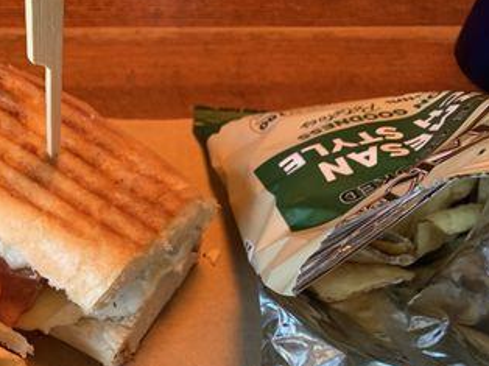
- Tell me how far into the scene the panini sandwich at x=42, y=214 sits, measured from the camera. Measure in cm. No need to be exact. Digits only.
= 39
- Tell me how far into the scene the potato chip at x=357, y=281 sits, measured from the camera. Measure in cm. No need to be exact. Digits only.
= 39
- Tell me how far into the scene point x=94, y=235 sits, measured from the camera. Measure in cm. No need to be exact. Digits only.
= 39
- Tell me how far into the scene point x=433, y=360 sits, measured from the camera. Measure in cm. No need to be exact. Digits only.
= 39
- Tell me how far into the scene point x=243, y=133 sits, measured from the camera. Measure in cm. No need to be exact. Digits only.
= 45
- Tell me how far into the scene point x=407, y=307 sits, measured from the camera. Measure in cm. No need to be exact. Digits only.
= 40
